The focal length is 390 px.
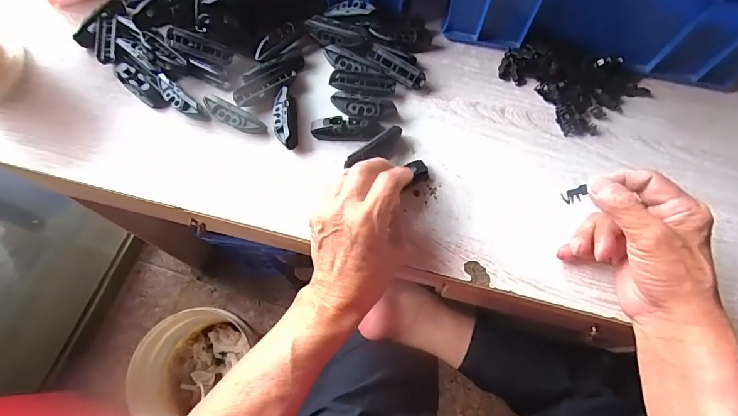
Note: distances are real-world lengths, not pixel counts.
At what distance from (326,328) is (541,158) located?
28.0cm

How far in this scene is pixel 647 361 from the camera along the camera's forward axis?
29.9 centimetres

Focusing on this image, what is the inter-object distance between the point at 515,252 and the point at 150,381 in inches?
34.90

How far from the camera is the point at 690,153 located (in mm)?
409

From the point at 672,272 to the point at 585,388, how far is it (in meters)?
0.276

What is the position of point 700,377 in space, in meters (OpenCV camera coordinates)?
(0.227, 0.116, 0.266)

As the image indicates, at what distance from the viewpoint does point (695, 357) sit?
0.270 metres

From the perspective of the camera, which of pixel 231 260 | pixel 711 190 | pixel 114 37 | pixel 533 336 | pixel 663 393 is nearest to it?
pixel 663 393

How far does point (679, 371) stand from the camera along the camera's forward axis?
0.904 feet

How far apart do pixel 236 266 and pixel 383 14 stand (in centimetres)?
82.7

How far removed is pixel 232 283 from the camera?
1.103 meters

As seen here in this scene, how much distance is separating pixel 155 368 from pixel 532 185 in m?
0.908

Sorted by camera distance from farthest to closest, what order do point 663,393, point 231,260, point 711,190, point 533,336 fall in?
point 231,260 → point 533,336 → point 711,190 → point 663,393

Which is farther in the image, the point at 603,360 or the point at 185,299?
the point at 185,299

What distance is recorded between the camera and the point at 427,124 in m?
0.425

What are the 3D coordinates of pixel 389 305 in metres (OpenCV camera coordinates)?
(0.027, 0.130, 0.522)

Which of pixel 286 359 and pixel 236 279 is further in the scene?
pixel 236 279

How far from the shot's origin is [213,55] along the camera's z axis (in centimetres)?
43.1

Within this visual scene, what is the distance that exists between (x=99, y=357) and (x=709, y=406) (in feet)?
4.159

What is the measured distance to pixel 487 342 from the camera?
54.9cm

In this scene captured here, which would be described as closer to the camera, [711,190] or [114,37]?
[711,190]

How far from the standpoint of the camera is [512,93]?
1.438ft

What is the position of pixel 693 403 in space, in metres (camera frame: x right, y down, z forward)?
(0.222, 0.134, 0.266)
